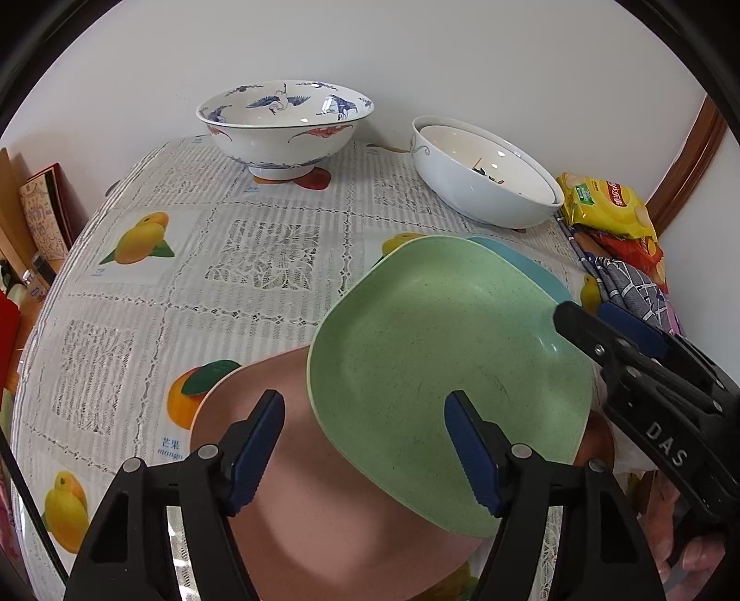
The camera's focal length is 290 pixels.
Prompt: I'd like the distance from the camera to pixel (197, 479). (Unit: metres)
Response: I'd estimate 0.057 m.

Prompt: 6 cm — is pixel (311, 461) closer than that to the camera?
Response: No.

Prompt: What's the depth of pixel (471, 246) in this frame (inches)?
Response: I'd say 6.1 in.

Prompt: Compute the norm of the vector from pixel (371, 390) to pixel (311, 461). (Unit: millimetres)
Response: About 50 mm apart.

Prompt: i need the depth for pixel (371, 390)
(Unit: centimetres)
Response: Roughly 13.2 cm.

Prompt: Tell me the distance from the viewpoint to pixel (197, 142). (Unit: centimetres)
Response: The camera is 28.3 cm from pixel (197, 142).

